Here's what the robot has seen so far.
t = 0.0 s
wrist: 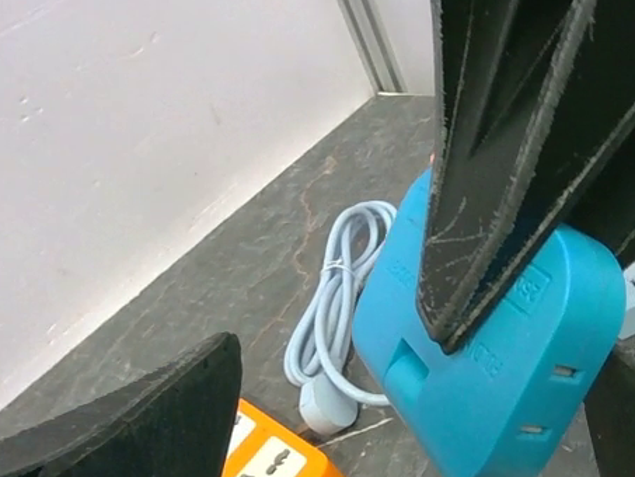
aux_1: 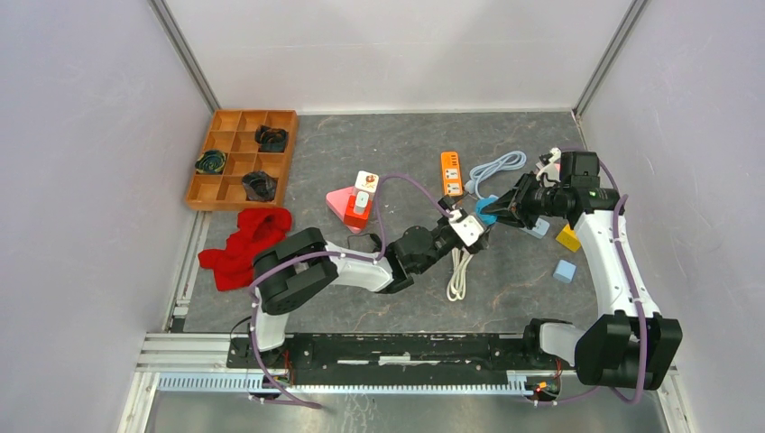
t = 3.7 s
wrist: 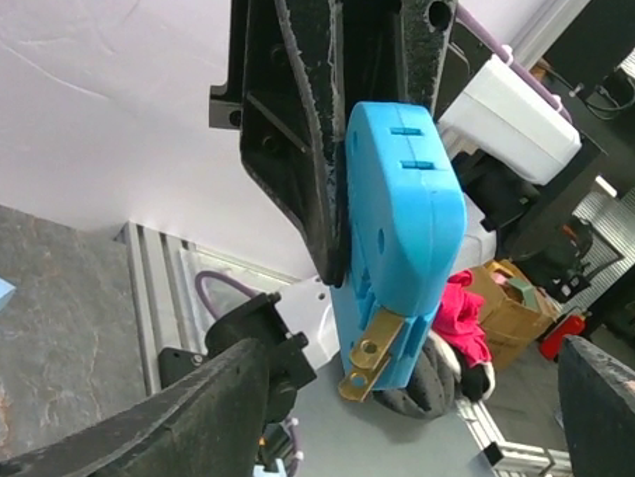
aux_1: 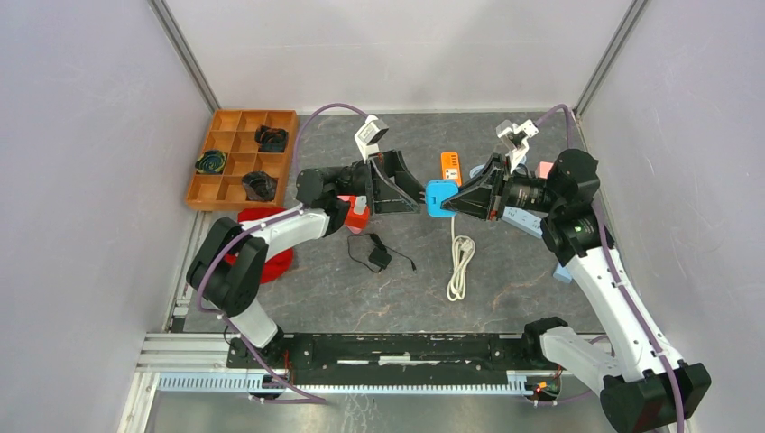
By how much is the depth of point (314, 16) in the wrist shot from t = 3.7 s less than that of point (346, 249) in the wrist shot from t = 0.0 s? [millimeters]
296
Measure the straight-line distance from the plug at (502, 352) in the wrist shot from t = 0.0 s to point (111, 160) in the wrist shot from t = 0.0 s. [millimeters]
556
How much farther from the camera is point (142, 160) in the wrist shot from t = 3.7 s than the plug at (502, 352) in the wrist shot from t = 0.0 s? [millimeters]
628
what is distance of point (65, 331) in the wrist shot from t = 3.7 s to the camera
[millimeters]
582
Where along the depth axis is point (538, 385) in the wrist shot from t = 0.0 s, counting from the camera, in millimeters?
99
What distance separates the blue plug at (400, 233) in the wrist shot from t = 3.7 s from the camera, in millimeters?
123
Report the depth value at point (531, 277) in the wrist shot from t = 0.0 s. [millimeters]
103
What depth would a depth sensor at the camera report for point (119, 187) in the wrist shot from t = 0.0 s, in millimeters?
616
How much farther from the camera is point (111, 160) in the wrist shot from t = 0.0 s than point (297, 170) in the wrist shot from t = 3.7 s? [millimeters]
407
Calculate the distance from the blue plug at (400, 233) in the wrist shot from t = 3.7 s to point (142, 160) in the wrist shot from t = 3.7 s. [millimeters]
651
